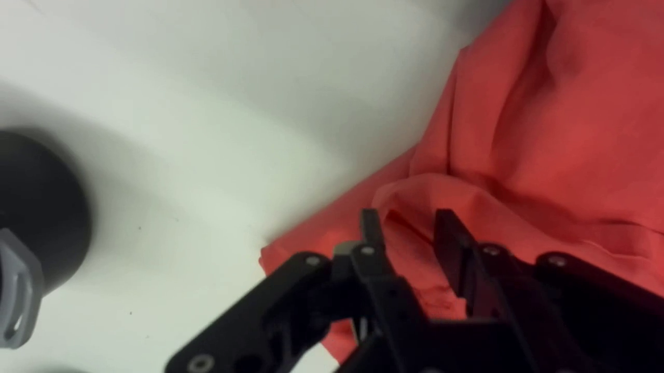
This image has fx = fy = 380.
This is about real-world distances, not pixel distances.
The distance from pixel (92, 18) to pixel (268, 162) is thirteen centimetres.
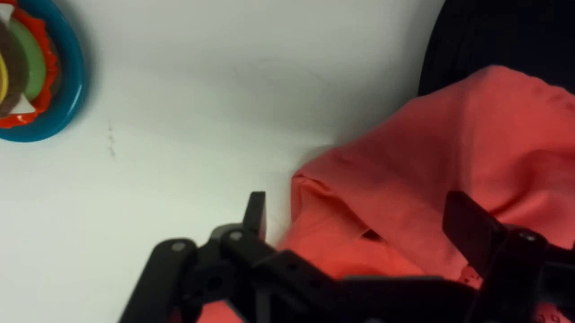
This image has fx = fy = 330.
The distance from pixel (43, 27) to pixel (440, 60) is twenty-four centimetres.
